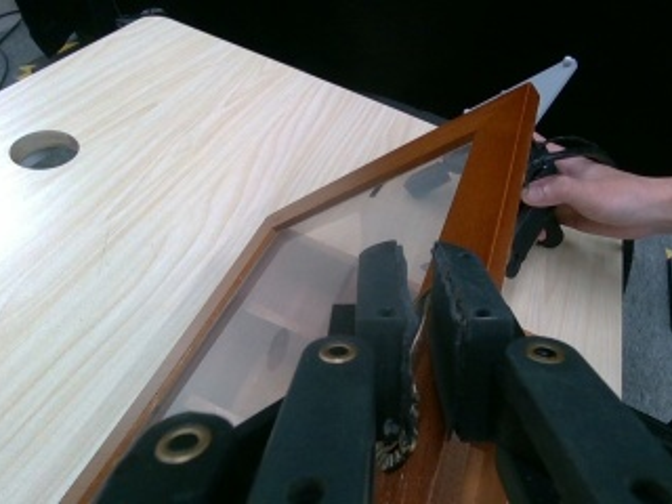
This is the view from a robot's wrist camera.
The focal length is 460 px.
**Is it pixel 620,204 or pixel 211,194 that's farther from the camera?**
Pixel 211,194

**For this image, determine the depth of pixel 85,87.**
46.7 centimetres

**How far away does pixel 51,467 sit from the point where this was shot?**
26.4 centimetres

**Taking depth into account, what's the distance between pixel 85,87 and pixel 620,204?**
49.8 centimetres

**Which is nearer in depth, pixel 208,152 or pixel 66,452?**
Pixel 66,452

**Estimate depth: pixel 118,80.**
48.2 centimetres

